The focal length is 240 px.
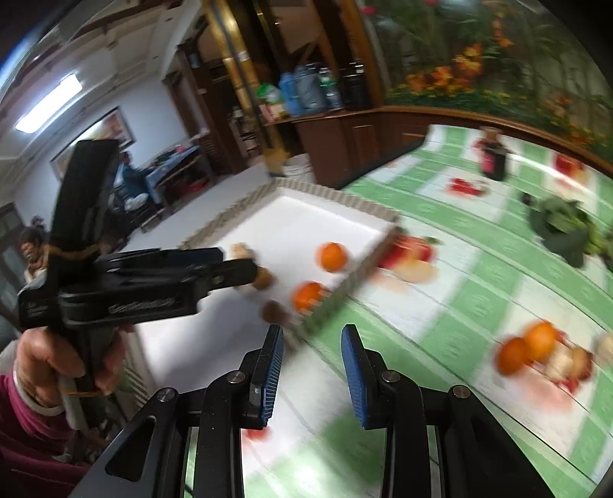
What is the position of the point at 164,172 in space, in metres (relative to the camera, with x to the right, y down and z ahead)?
(-2.131, -1.489, 2.809)

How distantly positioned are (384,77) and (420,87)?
0.232 m

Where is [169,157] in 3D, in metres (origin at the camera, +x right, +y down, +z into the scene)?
(-2.339, -1.946, 3.143)

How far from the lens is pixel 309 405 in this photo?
160mm

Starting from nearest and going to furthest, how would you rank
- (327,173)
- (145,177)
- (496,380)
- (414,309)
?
(496,380)
(414,309)
(327,173)
(145,177)

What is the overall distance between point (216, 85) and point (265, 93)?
7.417 feet

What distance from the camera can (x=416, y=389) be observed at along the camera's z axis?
68 millimetres

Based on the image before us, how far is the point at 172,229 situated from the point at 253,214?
2862 mm

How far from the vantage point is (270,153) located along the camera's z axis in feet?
6.771

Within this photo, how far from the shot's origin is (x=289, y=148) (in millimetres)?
1878

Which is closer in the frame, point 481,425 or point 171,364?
point 481,425

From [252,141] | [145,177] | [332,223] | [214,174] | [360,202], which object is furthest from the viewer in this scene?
[252,141]

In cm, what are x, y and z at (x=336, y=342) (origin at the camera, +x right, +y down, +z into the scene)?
(2.4, 6.0, 19.4)

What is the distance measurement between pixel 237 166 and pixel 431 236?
3786mm

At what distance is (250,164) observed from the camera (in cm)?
359.2

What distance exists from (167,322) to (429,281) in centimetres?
30.9

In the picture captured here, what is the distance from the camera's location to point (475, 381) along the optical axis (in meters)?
0.131

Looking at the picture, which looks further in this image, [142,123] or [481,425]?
[142,123]

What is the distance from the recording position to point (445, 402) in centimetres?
6.2

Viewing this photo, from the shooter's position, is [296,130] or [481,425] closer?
[481,425]

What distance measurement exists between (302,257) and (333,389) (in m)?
0.154

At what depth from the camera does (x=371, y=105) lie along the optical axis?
1082mm

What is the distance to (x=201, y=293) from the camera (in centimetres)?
11.7
